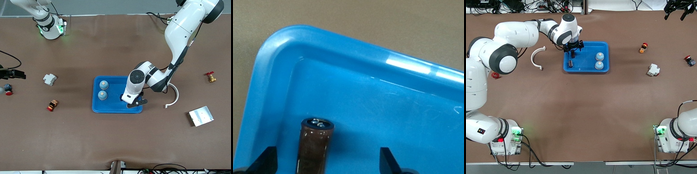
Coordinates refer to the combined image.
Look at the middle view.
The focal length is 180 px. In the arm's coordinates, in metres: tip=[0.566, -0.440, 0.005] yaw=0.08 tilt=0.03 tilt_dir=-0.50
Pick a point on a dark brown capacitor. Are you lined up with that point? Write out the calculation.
Dark brown capacitor: pixel (313, 156)
Going straight down, the gripper lands at: (328, 156)
Offset right in the image ≈ -0.011 m
Offset up in the image ≈ 0.010 m
Image right, in the arm's axes = (cos(yaw), sin(yaw)) = (cos(0.08), sin(0.08)) = (0.997, 0.080)
Image up, in the arm's axes = (-sin(yaw), cos(yaw)) = (-0.080, 0.997)
Move = offset right × image right + offset up × image up = -0.011 × (0.997, 0.080) + 0.010 × (-0.080, 0.997) = (-0.012, 0.009) m
New position = tip + move = (0.566, -0.440) + (-0.012, 0.009) = (0.554, -0.431) m
Distance to move = √((-0.012)² + 0.009²) = 0.015 m
Lined up (within 0.02 m)? 0.015 < 0.02, so yes
